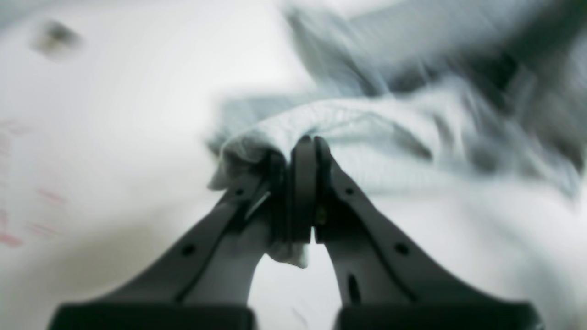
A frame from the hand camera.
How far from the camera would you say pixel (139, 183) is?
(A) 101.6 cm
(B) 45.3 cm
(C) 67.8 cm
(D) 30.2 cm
D

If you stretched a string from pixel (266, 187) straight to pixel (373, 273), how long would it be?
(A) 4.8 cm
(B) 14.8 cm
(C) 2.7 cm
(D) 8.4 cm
A

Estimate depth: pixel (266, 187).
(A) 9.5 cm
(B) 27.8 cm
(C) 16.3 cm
A

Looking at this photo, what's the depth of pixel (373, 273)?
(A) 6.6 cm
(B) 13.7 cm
A

